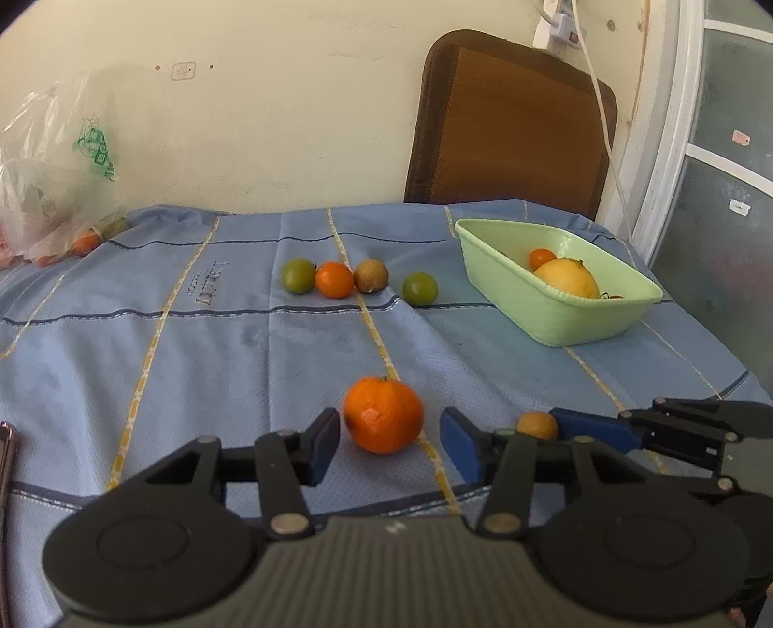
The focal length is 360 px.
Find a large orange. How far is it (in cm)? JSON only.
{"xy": [382, 410], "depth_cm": 14.6}
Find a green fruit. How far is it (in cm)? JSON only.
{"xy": [420, 286], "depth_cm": 28.0}
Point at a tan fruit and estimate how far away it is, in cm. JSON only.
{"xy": [565, 273], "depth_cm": 25.7}
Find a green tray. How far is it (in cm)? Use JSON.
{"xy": [497, 273], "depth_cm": 28.3}
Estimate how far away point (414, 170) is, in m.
0.47
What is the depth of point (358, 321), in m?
0.26
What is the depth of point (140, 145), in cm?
34.3
